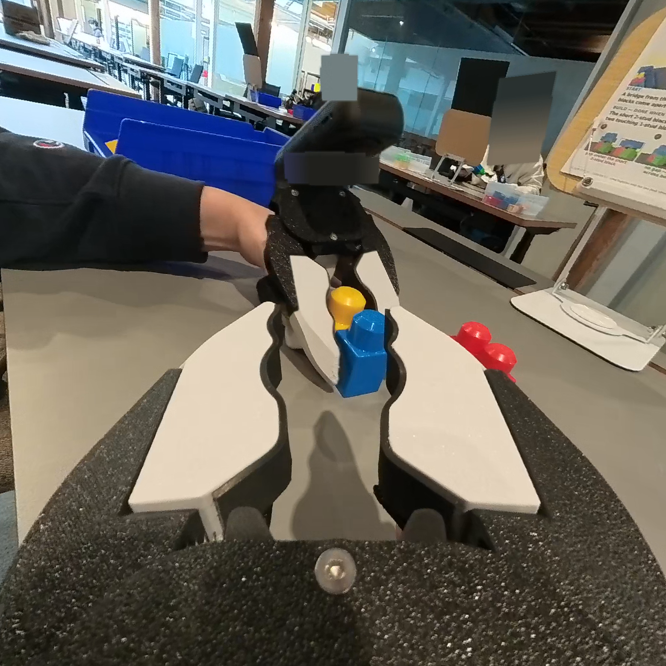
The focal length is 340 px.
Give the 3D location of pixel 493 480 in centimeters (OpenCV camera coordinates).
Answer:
(3.0, 2.8, 6.4)

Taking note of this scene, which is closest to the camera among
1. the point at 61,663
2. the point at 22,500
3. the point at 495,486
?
the point at 61,663

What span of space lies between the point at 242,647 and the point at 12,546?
38.8 centimetres

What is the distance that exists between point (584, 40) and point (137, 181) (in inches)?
191.25

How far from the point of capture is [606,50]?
3.087 m

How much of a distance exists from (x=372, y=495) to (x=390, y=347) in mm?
92

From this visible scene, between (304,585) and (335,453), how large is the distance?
0.130m

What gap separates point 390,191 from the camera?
2465 millimetres

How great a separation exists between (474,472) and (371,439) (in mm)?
127

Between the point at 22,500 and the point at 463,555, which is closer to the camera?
the point at 463,555

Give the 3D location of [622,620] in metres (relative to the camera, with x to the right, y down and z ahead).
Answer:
(0.039, 0.039, 0.046)

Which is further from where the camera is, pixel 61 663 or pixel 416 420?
pixel 416 420

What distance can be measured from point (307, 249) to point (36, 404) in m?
0.165

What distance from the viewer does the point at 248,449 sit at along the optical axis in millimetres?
70

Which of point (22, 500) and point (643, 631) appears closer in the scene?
point (643, 631)

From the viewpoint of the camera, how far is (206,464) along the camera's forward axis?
0.067m

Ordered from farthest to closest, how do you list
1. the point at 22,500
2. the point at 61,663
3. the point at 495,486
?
the point at 22,500, the point at 495,486, the point at 61,663

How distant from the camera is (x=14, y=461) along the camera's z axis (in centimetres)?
13.3

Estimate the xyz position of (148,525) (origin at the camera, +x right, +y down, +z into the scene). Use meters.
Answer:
(-0.031, 0.032, 0.058)

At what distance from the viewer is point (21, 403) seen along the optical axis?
6.05 inches

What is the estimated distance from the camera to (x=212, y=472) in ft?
0.216

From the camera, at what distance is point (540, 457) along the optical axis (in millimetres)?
68

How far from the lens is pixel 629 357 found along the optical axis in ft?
1.249
